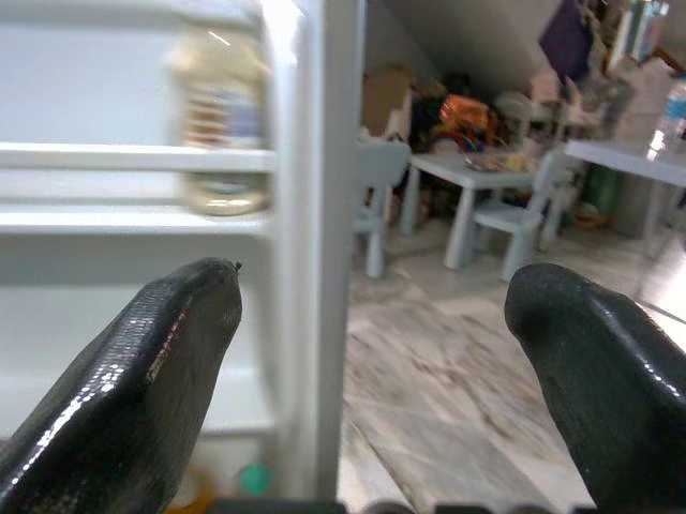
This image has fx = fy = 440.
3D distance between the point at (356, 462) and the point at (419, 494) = 0.165 m
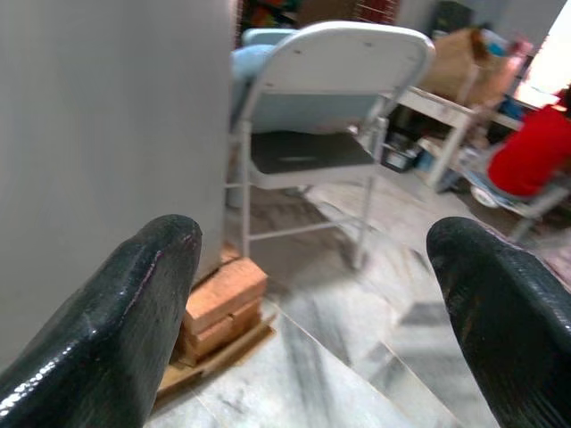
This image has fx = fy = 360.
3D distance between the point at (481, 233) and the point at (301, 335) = 0.965 m
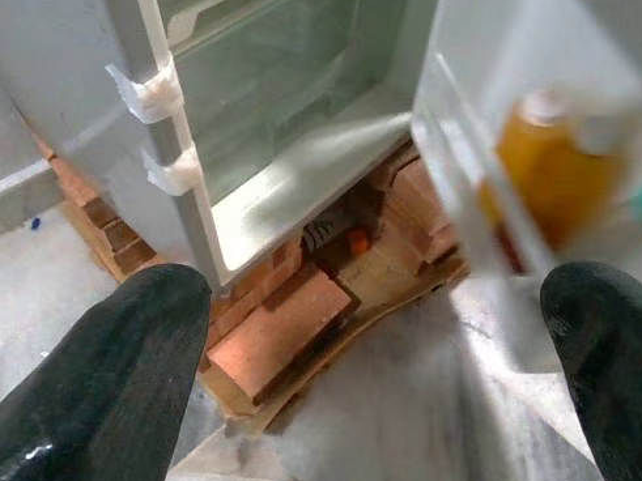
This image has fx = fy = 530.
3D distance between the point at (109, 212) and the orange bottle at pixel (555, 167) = 0.603 m
